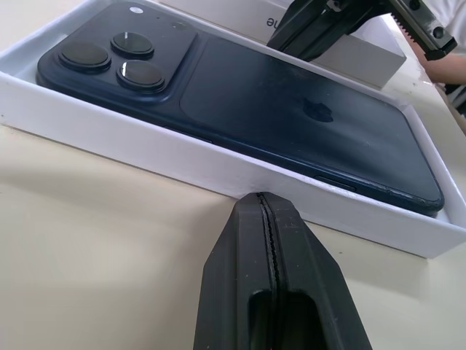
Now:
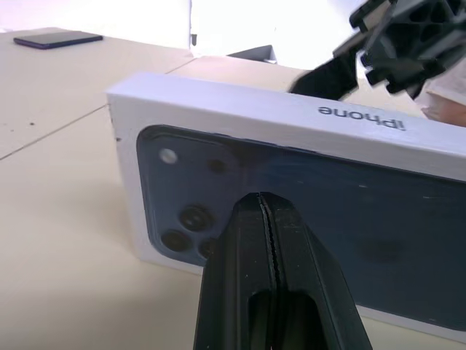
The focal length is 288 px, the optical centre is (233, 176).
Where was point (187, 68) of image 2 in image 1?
out of view
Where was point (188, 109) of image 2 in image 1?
out of view
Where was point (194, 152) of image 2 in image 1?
moved
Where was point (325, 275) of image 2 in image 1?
on the gripper
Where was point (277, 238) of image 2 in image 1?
on the gripper
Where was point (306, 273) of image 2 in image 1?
on the gripper
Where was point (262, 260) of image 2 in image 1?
on the gripper
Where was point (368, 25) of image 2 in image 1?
out of view
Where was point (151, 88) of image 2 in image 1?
out of view
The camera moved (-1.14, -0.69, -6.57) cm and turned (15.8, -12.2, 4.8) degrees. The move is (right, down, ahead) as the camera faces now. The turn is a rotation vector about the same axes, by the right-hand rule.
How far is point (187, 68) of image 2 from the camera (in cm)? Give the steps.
In image 1: out of view, so can't triangulate
Estimated depth ≈ 52.7 cm
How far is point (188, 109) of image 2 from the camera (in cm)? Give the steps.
In image 1: out of view, so can't triangulate
Estimated depth ≈ 10.1 cm
